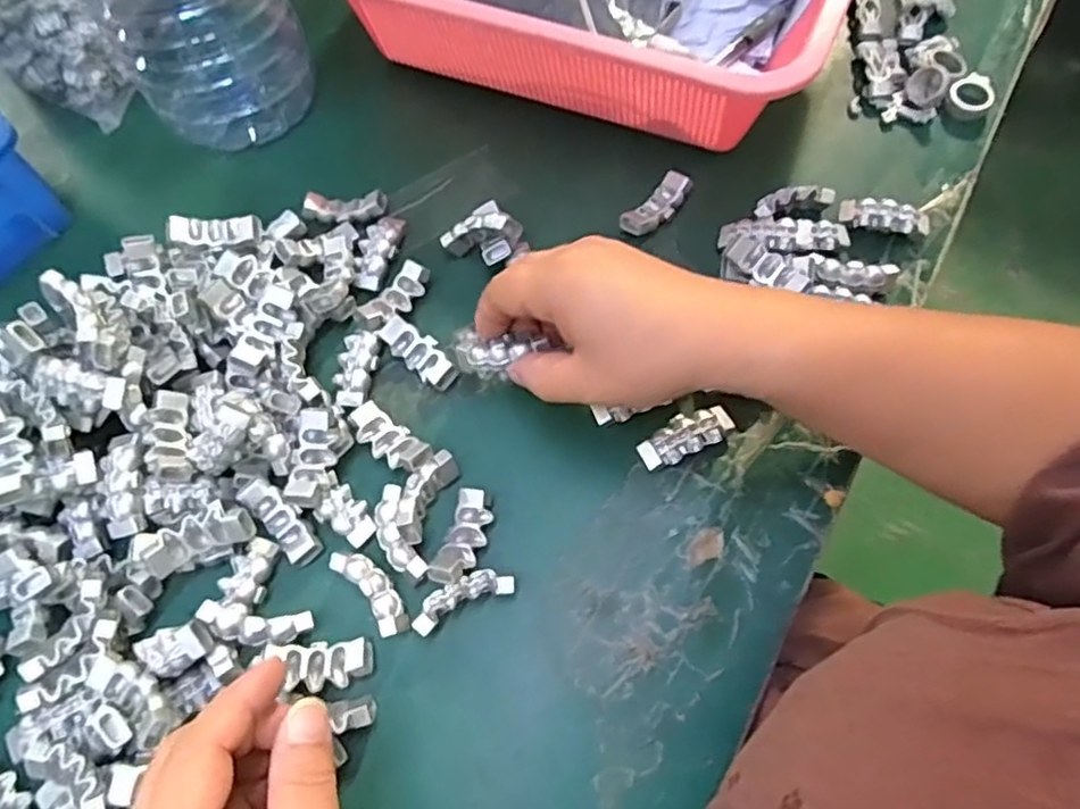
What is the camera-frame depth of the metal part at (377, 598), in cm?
32.4
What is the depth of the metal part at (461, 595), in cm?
32.1
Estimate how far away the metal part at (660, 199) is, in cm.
40.7
